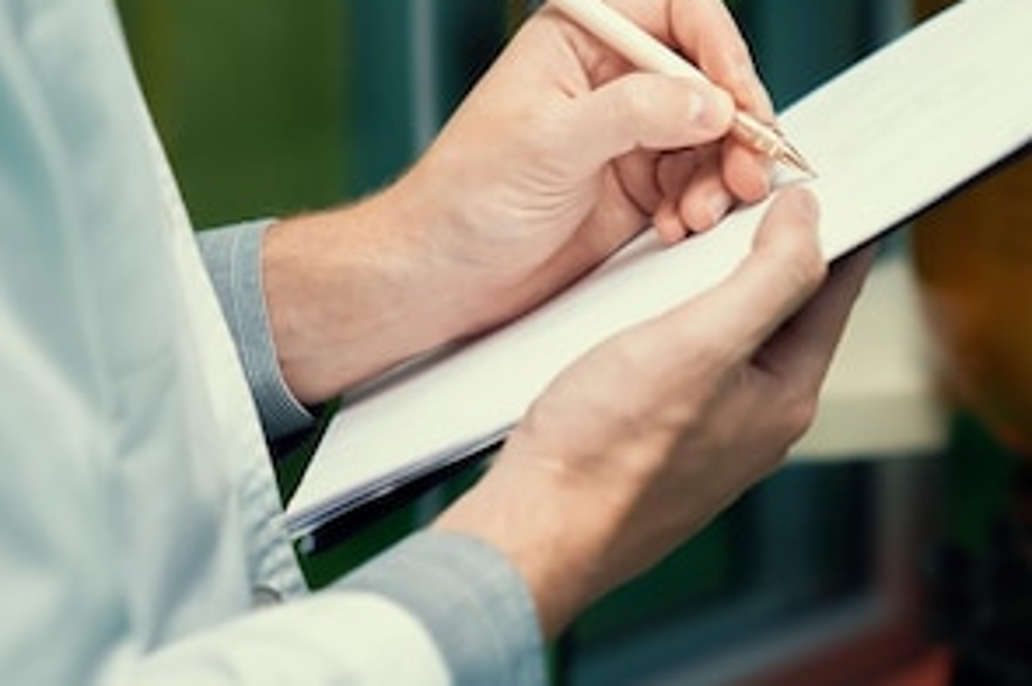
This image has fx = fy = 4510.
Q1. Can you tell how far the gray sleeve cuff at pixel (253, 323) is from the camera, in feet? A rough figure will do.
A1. 5 feet

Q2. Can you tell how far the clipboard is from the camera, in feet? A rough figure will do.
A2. 5 feet

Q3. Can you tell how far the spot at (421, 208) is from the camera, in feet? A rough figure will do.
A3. 5 feet

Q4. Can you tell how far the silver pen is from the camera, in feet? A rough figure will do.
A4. 5 feet

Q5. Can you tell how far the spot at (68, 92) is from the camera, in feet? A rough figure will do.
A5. 4 feet

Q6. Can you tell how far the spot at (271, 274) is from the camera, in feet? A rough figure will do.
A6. 5 feet

